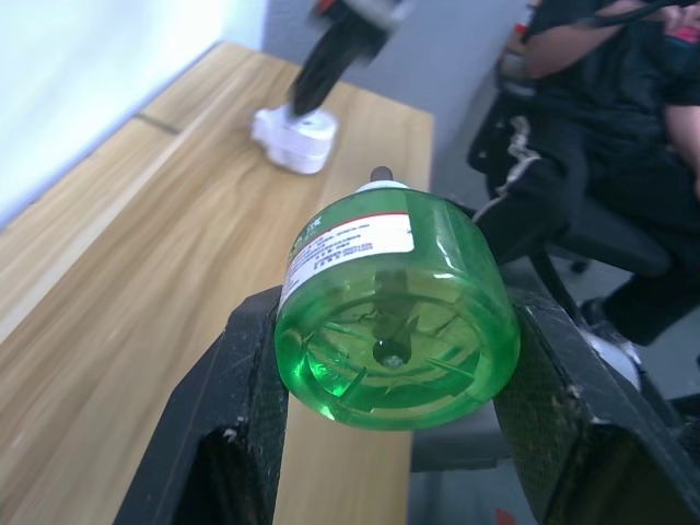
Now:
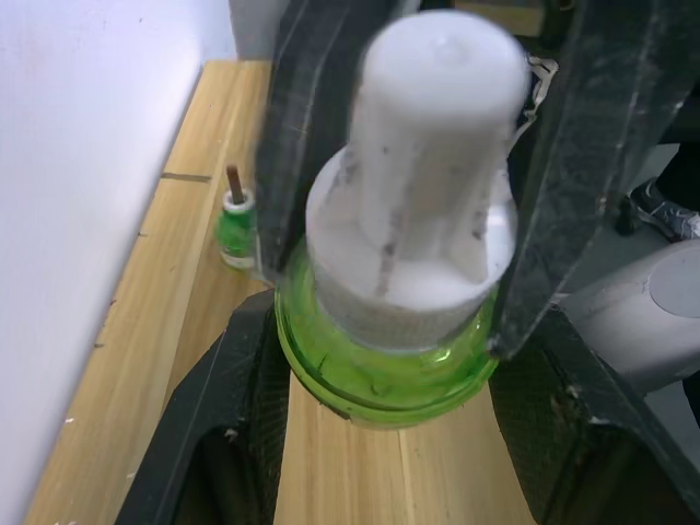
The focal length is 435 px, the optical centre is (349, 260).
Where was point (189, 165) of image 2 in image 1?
[166, 115]
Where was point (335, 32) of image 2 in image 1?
moved
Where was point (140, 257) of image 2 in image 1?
[81, 173]
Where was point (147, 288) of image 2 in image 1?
[74, 200]
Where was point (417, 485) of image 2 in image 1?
hidden
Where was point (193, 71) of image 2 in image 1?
[206, 42]
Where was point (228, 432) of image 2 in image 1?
on the gripper
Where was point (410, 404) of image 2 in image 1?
moved
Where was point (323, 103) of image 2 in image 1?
moved
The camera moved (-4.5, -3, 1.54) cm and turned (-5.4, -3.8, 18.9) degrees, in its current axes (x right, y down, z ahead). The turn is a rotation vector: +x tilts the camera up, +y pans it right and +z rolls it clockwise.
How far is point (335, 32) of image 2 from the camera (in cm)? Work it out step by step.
In image 1: it moved, so can't triangulate
Estimated depth ≈ 6.6 cm
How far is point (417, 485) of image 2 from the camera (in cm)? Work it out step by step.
In image 1: hidden, so can't triangulate
Estimated depth ≈ 25.1 cm
